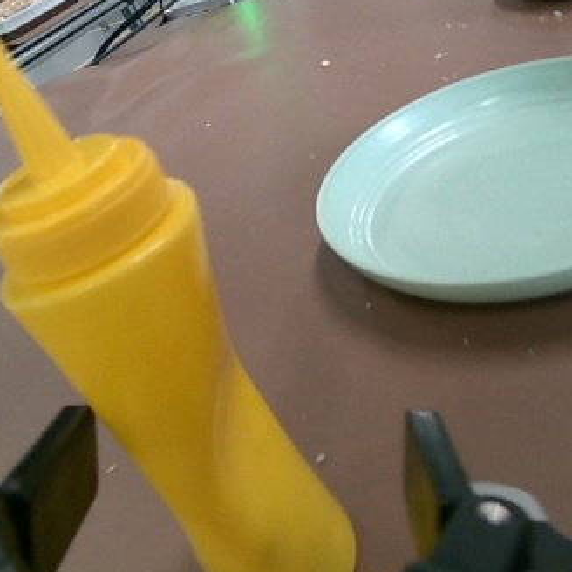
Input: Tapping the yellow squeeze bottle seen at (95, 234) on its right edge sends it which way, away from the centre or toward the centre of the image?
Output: Away from the centre
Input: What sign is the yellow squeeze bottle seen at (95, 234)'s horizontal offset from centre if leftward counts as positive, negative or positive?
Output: Positive
